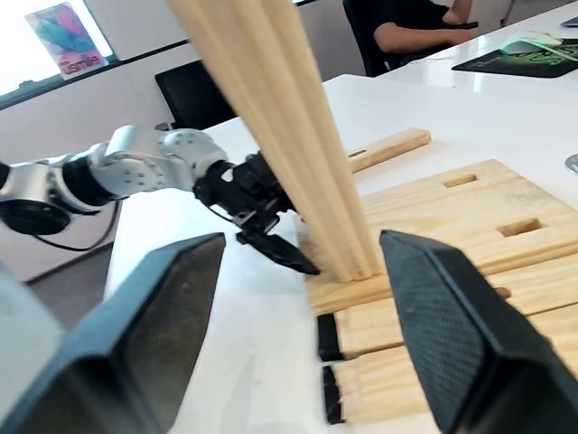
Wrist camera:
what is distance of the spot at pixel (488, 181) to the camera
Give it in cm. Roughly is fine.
Maybe 27 centimetres.
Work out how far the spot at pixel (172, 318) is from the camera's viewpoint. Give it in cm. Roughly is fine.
Approximately 7 centimetres.
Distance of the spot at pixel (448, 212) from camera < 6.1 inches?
Nope
